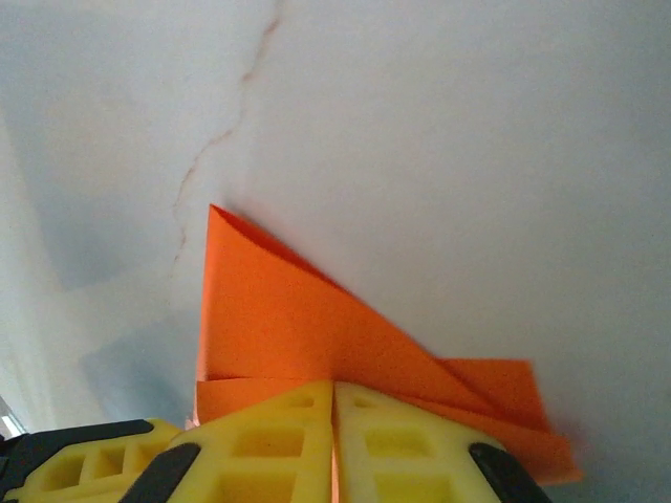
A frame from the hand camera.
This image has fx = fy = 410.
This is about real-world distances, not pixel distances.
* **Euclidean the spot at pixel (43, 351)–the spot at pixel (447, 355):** 0.318 m.
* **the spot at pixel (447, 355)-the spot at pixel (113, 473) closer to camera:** The spot at pixel (447, 355).
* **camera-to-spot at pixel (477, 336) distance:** 0.066 m.
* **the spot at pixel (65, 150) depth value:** 0.144 m.
